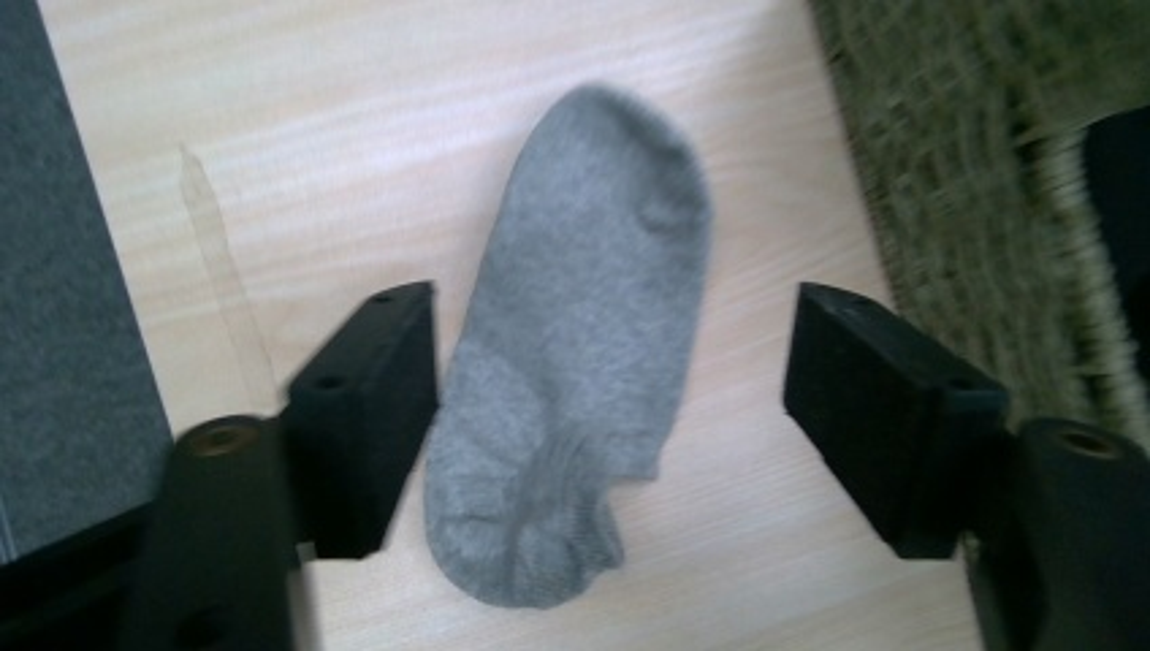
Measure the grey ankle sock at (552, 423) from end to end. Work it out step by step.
Physical size: about 16.1 cm
Endpoints: (497, 603), (649, 110)
Apparent size = sqrt((649 - 497)^2 + (603 - 110)^2) = 516 px
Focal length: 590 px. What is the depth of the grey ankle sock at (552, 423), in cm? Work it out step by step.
Depth = focal length * physical size / apparent size = 590 * 16.1 / 516 = 18.4 cm
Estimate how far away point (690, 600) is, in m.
0.198
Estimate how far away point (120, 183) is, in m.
0.189
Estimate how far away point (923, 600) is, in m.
0.202
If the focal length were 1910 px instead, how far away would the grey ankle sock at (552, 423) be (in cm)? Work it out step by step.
Depth = focal length * physical size / apparent size = 1910 * 16.1 / 516 = 59.6 cm
